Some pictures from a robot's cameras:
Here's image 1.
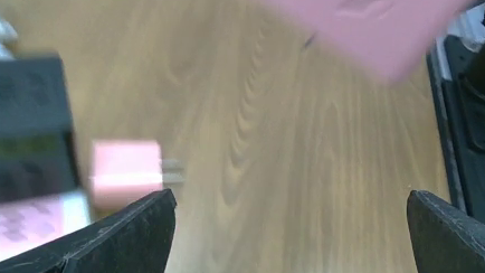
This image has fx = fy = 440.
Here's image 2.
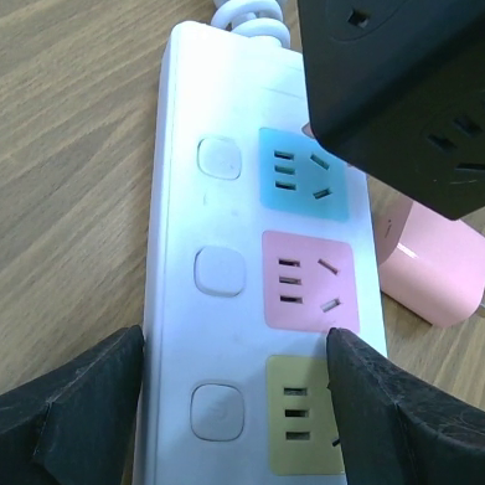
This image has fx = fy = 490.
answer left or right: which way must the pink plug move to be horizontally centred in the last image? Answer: left
